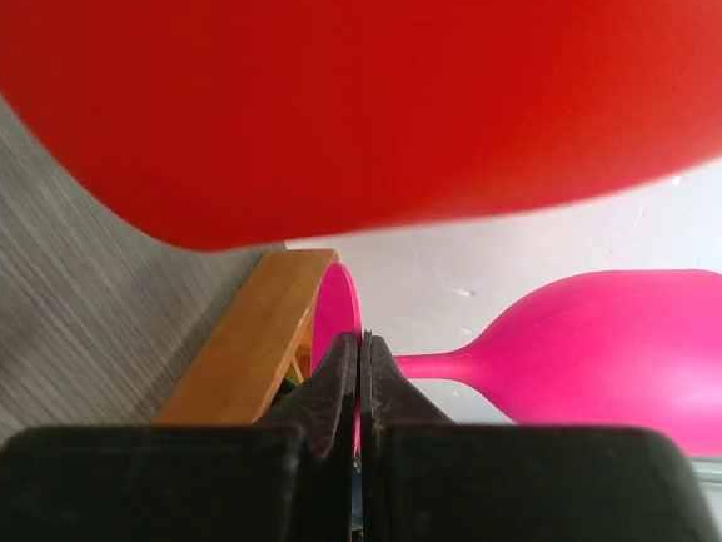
(1) What is the depth value of the spot at pixel (529,379)?
Solution: Its depth is about 17.9 centimeters.
(2) Is the spot at pixel (120,234) out past 50 centimeters from the camera?
Solution: nope
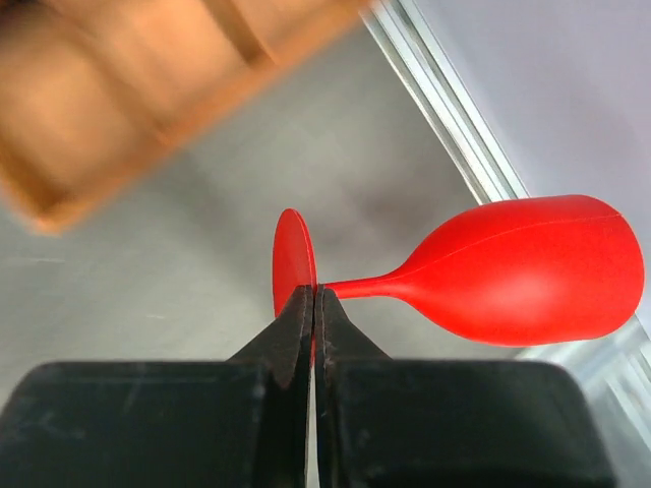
(3) What is the depth value of the spot at pixel (343,287)?
Solution: Its depth is about 16.7 centimeters.
(4) Is the spot at pixel (543,224) out past 30 centimeters from the camera?
Solution: nope
